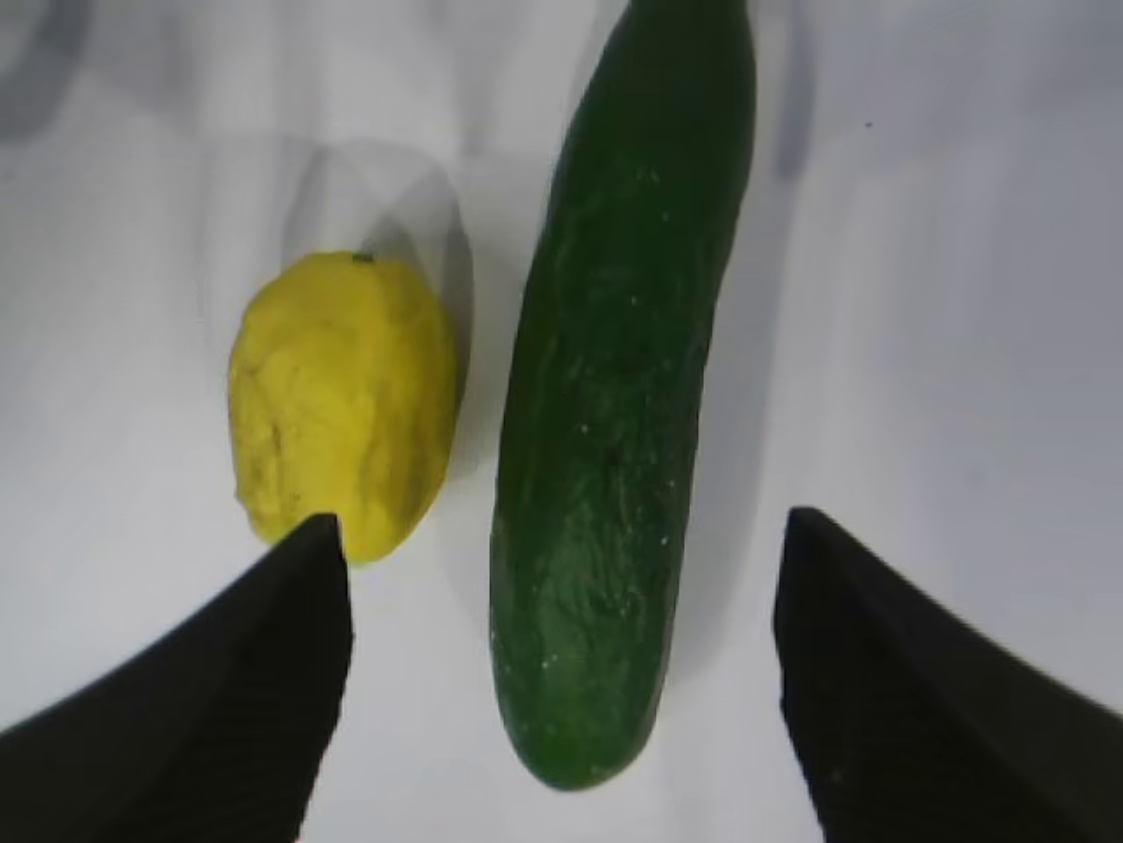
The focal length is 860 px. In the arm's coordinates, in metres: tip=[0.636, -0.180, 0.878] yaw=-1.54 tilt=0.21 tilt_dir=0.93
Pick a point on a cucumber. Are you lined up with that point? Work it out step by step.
Cucumber: at (615, 441)
Going straight down, the gripper lands at: (590, 458)
Offset right in the picture ≈ 0.004 m
Offset up in the picture ≈ 0.003 m
Picture right, in the arm's axes = (cos(yaw), sin(yaw)) = (cos(-1.54), sin(-1.54)) = (0.031, -1.000)
Picture up, in the arm's axes = (-sin(yaw), cos(yaw)) = (1.000, 0.031)
Move = offset right × picture right + offset up × picture up = 0.004 × (0.031, -1.000) + 0.003 × (1.000, 0.031) = (0.003, -0.004) m
Goal = tip + move = (0.636, -0.180) + (0.003, -0.004) = (0.639, -0.184) m
Length of the move = √(0.003² + (-0.004)²) = 0.005 m
Lined up (within 0.02 m)? 0.005 < 0.02, so yes
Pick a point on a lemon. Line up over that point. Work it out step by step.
Lemon: at (343, 404)
Going straight down, the gripper lands at: (590, 458)
Offset right in the picture ≈ -0.047 m
Offset up in the picture ≈ 0.009 m
Picture right, in the arm's axes = (cos(yaw), sin(yaw)) = (cos(-1.54), sin(-1.54)) = (0.031, -1.000)
Picture up, in the arm's axes = (-sin(yaw), cos(yaw)) = (1.000, 0.031)
Move = offset right × picture right + offset up × picture up = -0.047 × (0.031, -1.000) + 0.009 × (1.000, 0.031) = (0.008, 0.047) m
Goal = tip + move = (0.636, -0.180) + (0.008, 0.047) = (0.644, -0.133) m
Length of the move = √(0.008² + 0.047²) = 0.048 m
Lined up before moving (within 0.02 m)? 0.048 ≥ 0.02, so no
